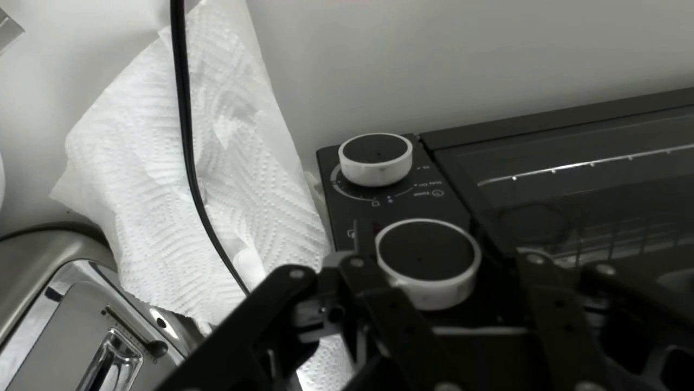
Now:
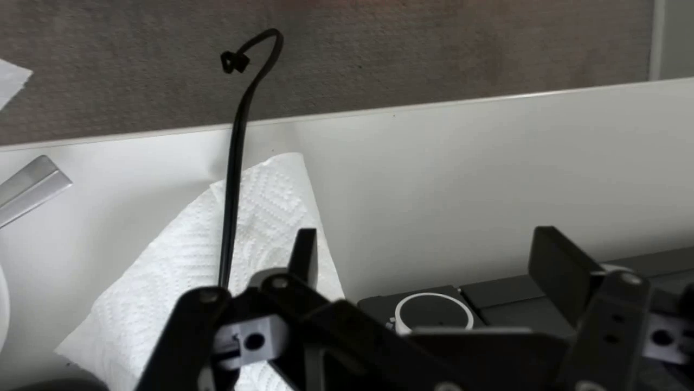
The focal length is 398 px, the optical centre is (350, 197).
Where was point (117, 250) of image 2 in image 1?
[85, 103]
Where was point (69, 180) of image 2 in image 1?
[22, 29]
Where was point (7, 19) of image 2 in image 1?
out of view
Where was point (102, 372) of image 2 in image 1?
[92, 214]
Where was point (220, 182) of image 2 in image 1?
[167, 28]
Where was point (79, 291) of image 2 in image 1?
[60, 143]
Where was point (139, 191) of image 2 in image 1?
[92, 42]
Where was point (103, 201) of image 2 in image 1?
[61, 53]
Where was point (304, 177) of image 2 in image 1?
[244, 16]
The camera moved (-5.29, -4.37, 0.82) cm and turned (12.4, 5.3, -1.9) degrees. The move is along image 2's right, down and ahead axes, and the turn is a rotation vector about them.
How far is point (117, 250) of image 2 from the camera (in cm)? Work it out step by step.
Same point in image 1: (85, 103)
Lens distortion: small
Without the rotation = (85, 103) rotated by (-12.4, -5.3, 1.9) degrees = (40, 178)
Disparity in x = 40 - 117 = -77 px
Pixels from centre = 40 - 350 = -310 px
Depth = (focal length * move right - pixels from centre * move ahead) / disparity = (398 * (-5.29) - (-310) * 0.82) / (-77) = (-2105.42 - (-254.2)) / (-77) = -1851.22 / (-77) = 24.0 cm
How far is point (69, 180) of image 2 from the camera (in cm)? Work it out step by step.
Same point in image 1: (22, 29)
Lens distortion: small
Without the rotation = (22, 29) rotated by (-12.4, -5.3, 1.9) degrees = (-14, 103)
Disparity in x = -14 - 69 = -83 px
Pixels from centre = -14 - 350 = -364 px
Depth = (focal length * move right - pixels from centre * move ahead) / disparity = (398 * (-5.29) - (-364) * 0.82) / (-83) = (-2105.42 - (-298.48)) / (-83) = -1806.94 / (-83) = 21.8 cm
